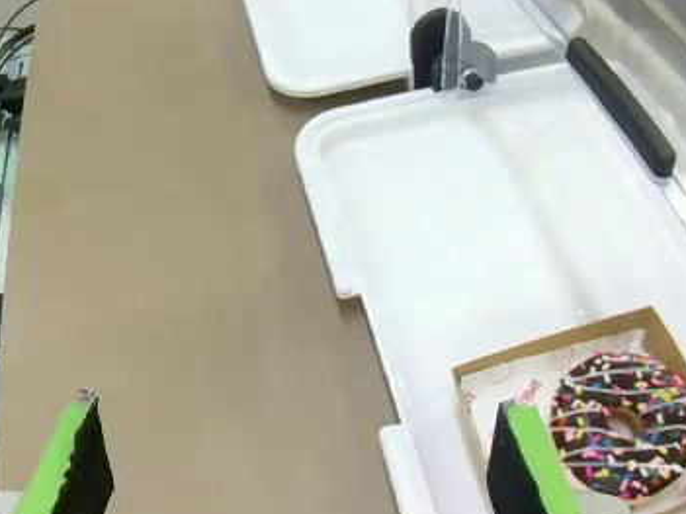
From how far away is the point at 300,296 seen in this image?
0.500 metres

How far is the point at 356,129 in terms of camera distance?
0.568m

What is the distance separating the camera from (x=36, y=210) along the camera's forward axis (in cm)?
57.3

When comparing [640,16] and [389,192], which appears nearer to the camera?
[640,16]

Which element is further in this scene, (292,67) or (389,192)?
(292,67)

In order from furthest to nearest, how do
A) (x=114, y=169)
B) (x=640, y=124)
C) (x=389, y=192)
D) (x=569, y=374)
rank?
(x=114, y=169), (x=389, y=192), (x=569, y=374), (x=640, y=124)

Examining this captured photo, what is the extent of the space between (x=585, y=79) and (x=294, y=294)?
259mm

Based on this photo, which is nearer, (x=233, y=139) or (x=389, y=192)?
(x=389, y=192)

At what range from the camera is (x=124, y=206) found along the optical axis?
566 mm

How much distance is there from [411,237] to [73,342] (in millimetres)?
259

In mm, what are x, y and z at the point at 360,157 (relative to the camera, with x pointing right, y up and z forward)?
(15, 79, 563)

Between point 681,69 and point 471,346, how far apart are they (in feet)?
0.722

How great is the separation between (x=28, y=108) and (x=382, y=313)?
436 mm

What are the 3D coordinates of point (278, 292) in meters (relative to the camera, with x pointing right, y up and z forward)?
(-0.046, -0.025, 0.503)

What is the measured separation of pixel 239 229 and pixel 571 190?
0.261 m

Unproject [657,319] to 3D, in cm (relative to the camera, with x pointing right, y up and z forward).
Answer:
(20.0, -4.1, 41.9)

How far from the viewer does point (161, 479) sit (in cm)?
42.2

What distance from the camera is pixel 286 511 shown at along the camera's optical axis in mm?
407

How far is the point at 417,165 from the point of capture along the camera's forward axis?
1.822ft

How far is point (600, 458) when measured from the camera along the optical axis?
14.52 inches

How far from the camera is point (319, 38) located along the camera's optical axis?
67.4 cm

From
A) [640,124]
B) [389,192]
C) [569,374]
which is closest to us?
[640,124]

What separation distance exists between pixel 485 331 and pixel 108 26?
0.544m
